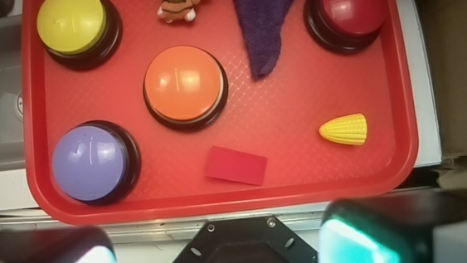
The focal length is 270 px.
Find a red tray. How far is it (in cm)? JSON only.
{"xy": [271, 118], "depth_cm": 29.5}
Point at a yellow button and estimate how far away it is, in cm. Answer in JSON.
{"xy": [72, 16], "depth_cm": 26.3}
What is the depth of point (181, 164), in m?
0.290
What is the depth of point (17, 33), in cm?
29.7
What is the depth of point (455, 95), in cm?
28.8
